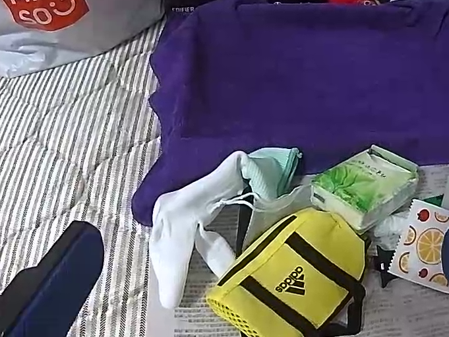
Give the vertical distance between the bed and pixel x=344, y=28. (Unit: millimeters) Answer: Its height is 18 millimeters.
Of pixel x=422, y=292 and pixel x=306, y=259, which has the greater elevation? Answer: Pixel x=306, y=259 is higher.
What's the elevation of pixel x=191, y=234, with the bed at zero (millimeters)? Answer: Its height is 41 millimeters.
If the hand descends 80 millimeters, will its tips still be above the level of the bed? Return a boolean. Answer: True.
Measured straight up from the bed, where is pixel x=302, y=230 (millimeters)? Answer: It's 32 millimeters up.
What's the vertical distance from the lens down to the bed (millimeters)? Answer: The camera is at 292 millimeters.
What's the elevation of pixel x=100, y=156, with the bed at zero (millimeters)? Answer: It's 0 millimeters up.
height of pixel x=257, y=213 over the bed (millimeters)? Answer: Its height is 41 millimeters.
